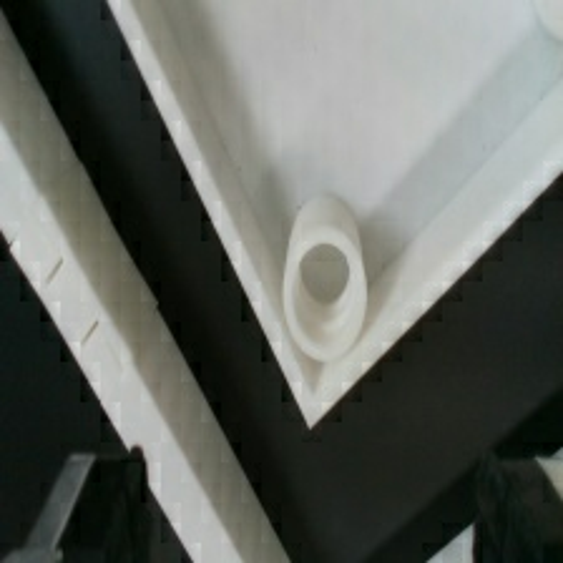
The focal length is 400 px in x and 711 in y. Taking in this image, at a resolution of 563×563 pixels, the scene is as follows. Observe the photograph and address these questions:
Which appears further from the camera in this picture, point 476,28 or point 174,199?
point 174,199

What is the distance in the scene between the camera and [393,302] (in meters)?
0.156

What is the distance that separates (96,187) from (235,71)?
0.229ft

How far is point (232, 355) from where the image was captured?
192 mm

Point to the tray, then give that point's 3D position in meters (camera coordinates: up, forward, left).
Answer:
(428, 126), at (0.035, 0.166, -0.060)

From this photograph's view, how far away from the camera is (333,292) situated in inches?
7.01

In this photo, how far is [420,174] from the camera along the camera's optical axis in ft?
0.562

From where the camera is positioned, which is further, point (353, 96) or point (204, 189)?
point (353, 96)

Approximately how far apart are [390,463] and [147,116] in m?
0.147

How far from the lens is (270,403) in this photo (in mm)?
197

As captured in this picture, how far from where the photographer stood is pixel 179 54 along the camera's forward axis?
16.3 centimetres

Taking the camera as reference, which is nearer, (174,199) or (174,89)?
(174,89)

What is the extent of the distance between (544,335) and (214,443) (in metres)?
0.153

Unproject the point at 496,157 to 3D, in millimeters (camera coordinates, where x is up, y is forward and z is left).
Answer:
(28, 164, -87)

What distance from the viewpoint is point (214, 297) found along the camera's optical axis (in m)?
0.186

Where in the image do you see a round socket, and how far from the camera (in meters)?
[327, 275], 0.178 meters

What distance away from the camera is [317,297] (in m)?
0.178

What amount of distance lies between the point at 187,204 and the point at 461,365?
0.132 m

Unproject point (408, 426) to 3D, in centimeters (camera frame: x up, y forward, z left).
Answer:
(-4.1, 19.4, -6.0)
